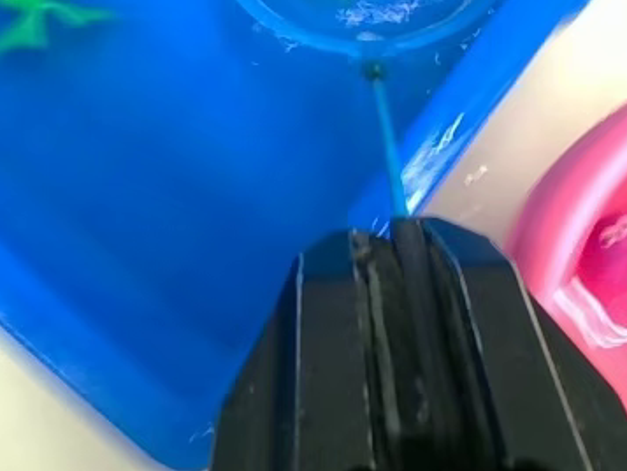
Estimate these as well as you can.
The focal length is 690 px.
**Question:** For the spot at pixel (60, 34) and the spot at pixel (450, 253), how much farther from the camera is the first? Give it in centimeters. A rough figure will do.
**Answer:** Roughly 13 centimeters.

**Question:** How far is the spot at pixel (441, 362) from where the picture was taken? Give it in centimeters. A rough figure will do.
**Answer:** Roughly 7 centimeters.

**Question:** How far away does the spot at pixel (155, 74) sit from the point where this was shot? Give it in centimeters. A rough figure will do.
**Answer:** Roughly 20 centimeters.

